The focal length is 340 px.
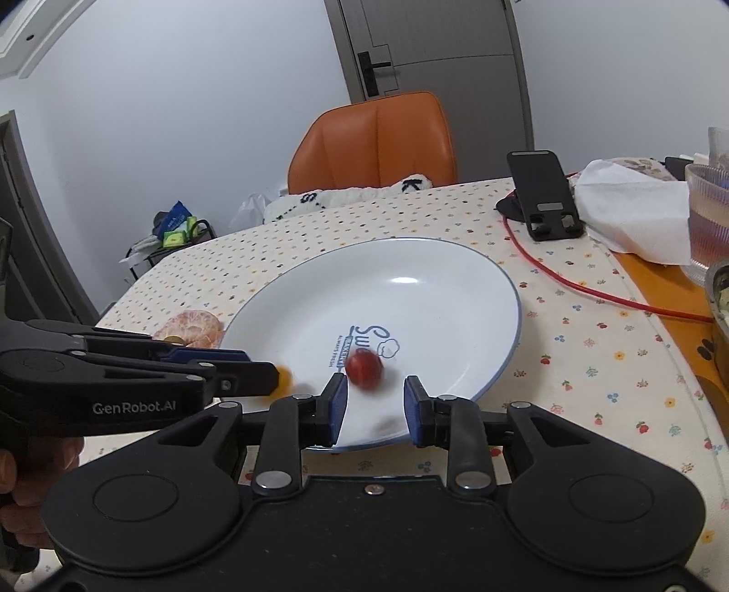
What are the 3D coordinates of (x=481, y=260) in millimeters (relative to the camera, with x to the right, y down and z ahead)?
(77, -29, 238)

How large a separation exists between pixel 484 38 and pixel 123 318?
176.1cm

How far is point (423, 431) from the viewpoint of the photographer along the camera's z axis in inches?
3.79

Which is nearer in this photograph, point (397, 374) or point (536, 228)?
point (397, 374)

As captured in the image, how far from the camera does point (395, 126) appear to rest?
0.740 metres

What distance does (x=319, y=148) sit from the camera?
0.833m

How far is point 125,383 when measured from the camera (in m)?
0.088

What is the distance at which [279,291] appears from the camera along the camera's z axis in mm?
281

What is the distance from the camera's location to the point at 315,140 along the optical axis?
83.2cm

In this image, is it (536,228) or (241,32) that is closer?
(536,228)

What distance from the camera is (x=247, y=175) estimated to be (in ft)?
5.540

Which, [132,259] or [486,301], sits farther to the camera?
[132,259]

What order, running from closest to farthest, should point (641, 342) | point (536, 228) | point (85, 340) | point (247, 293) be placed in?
point (85, 340), point (641, 342), point (536, 228), point (247, 293)

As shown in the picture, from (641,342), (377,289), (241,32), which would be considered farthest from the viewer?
(241,32)

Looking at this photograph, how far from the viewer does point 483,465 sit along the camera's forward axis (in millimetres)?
61

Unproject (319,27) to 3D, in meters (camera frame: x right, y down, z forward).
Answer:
(-0.265, -1.317, 1.230)

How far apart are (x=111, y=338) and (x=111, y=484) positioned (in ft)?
0.452

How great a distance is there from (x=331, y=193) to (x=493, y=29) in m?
1.303

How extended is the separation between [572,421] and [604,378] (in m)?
0.038

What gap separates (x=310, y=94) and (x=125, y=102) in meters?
1.206

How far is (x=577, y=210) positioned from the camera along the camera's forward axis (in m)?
0.308

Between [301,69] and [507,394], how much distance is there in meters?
1.731

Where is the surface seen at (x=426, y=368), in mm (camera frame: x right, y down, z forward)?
(33, 42, 211)
